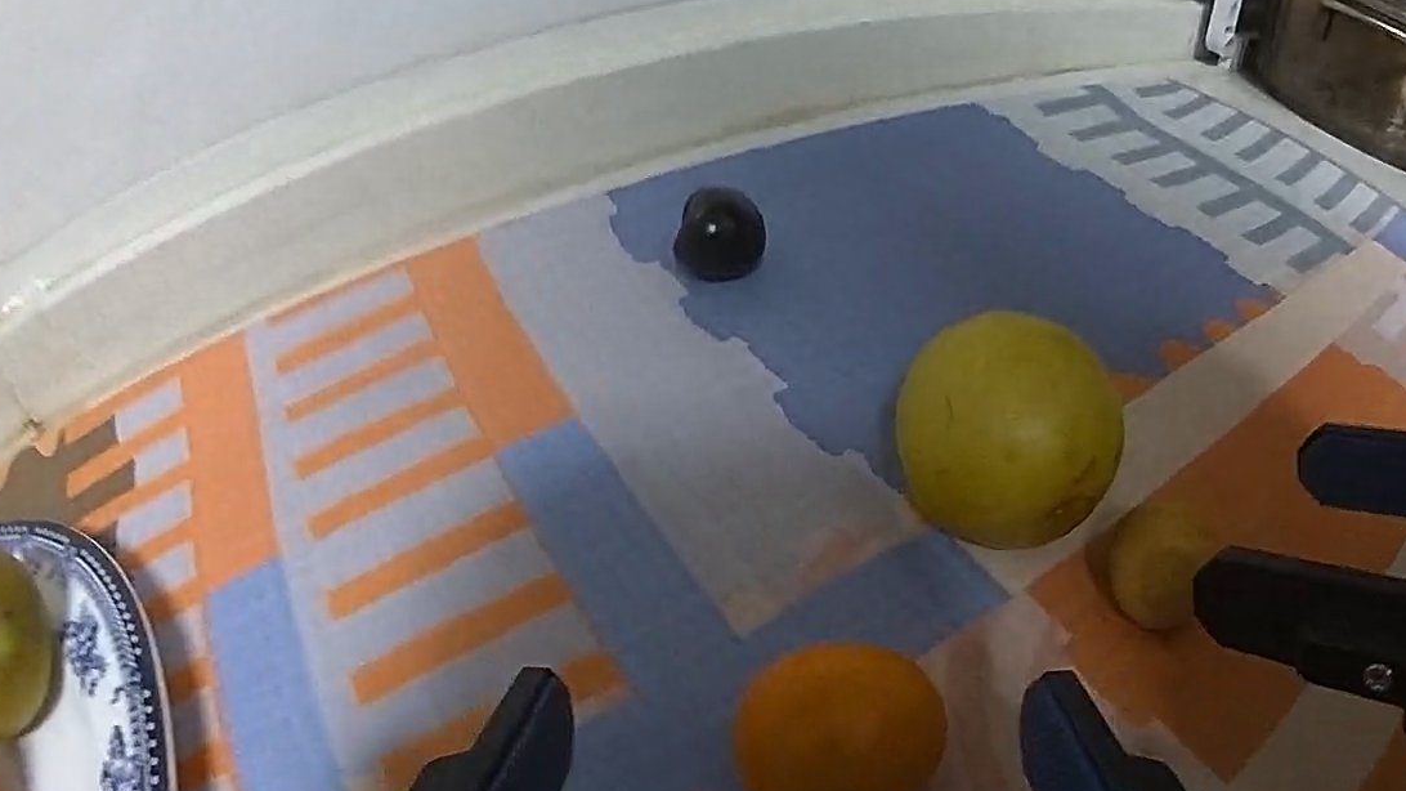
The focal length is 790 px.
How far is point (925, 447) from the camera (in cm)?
15.7
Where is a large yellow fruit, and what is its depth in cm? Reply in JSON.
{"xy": [1008, 428], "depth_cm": 14.7}
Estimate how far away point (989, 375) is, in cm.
15.0
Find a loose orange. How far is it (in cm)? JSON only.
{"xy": [838, 733], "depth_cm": 11.8}
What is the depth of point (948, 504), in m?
0.16
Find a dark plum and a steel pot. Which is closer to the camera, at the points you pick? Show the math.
Dark plum: at (719, 231), depth ≈ 22.8 cm
Steel pot: at (1373, 74), depth ≈ 35.6 cm
Depths: 22.8 < 35.6
Closer: dark plum
